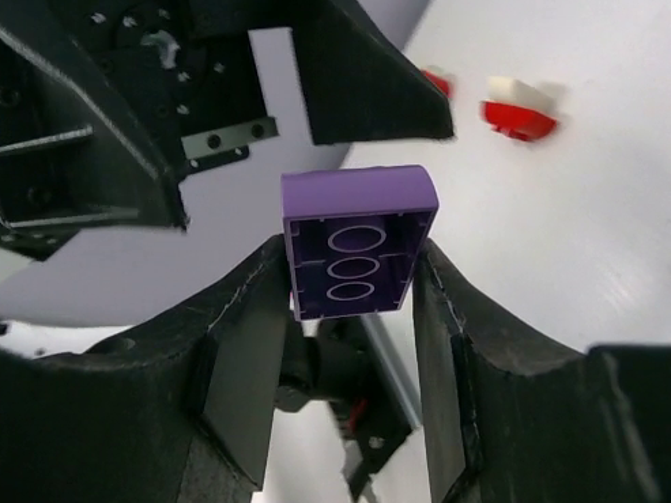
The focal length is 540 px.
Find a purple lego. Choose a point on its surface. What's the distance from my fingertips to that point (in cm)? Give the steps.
Where the fingertips would meet: pixel (352, 248), depth: about 14.9 cm
Purple lego: pixel (355, 222), depth: about 11.6 cm
Forward = object depth - fingertip depth = 11.6 - 14.9 = -3.3 cm
Right of the fingertips: about 0.2 cm
Down from the fingertips: about -1.0 cm
Distance = sqrt(forward^2 + right^2 + down^2) = sqrt((-3.3)^2 + 0.2^2 + (-1.0)^2) = 3.5 cm
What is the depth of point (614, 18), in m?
0.417
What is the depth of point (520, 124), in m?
0.432
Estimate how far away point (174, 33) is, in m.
0.201
